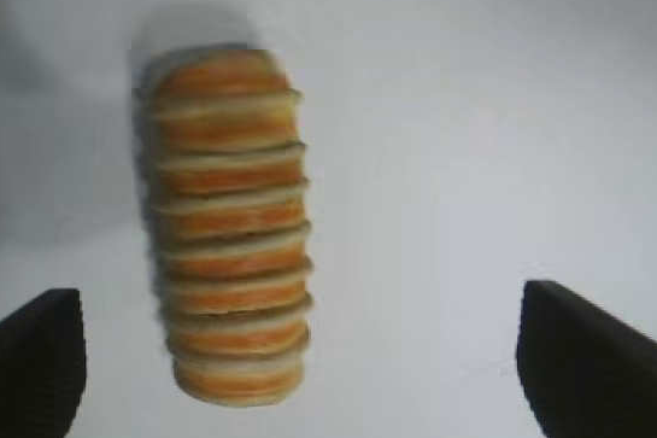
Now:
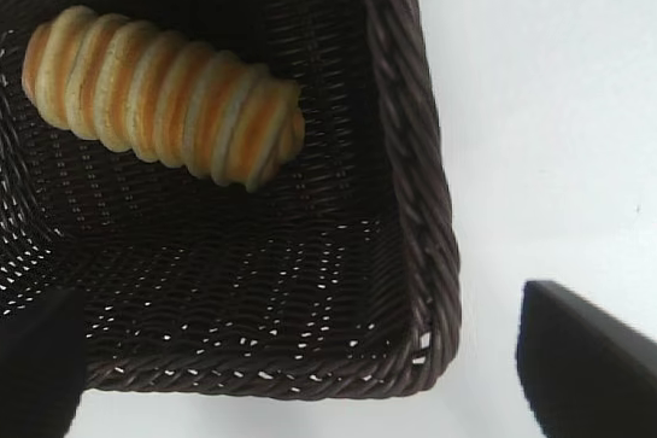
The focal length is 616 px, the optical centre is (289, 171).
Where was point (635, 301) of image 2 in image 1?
[144, 378]
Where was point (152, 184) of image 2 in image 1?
out of view
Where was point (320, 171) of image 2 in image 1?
out of view
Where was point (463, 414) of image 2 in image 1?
out of view
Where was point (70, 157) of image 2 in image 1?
out of view
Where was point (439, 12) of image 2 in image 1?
out of view
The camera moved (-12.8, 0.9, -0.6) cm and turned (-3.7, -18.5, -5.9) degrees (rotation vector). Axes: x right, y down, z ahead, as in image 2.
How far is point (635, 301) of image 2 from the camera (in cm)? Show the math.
Match in image 1: (144, 378)
Lens distortion: small
Without the rotation = (144, 378) rotated by (3.7, 18.5, 5.9) degrees = (329, 324)
Parallax in x = 329 - 635 = -306 px
Pixels from centre = 329 - 289 = 40 px
Depth = (focal length × move right - pixels from centre × move ahead) / parallax = (616 × (-12.8) - 40 × (-0.6)) / (-306) = (-7884.8 - (-24)) / (-306) = -7860.8 / (-306) = 25.7 cm
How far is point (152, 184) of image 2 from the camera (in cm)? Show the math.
Match in image 1: out of view, so can't triangulate
Depth by eye ≈ 30.6 cm
